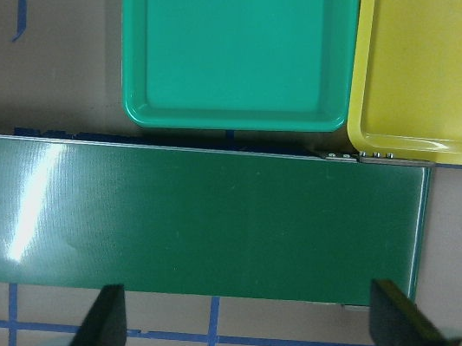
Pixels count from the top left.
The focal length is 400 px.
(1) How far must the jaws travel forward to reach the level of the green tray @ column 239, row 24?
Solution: 31.4 cm from the fingertips.
